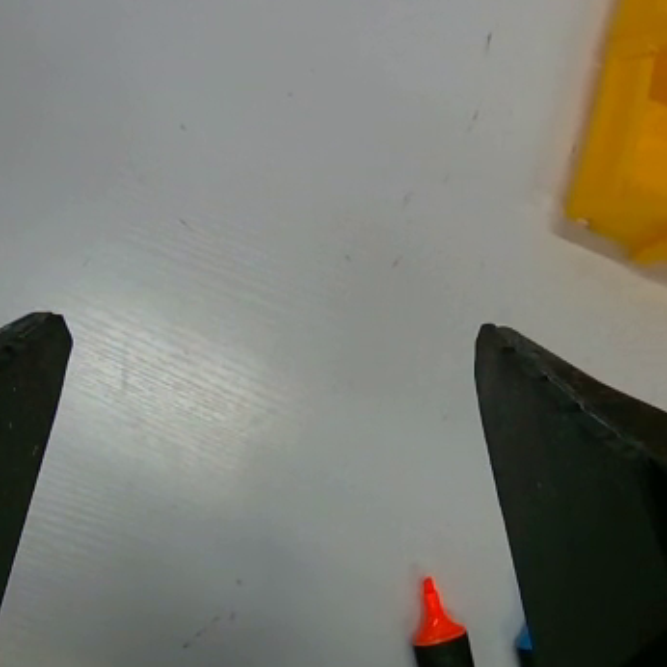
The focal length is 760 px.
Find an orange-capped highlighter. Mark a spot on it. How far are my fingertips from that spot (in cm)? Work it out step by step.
Where the fingertips would meet: at (266, 336), depth: about 14.9 cm
Orange-capped highlighter: at (440, 644), depth: about 35.4 cm
Ahead = object depth - fingertip depth = 35.4 - 14.9 = 20.5 cm
Right of the fingertips: about 7.4 cm
Down from the fingertips: about 16.8 cm
Total distance = sqrt(ahead^2 + right^2 + down^2) = sqrt(20.5^2 + 7.4^2 + 16.8^2) = 27.5 cm
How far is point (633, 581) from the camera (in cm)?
8.0
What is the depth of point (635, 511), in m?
0.08
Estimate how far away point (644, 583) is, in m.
0.08
